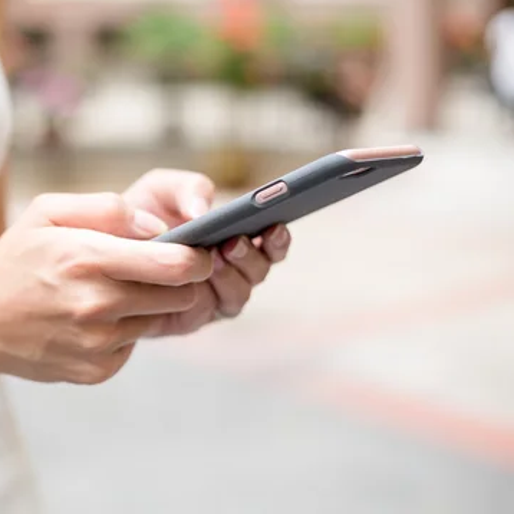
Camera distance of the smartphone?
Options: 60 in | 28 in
28 in
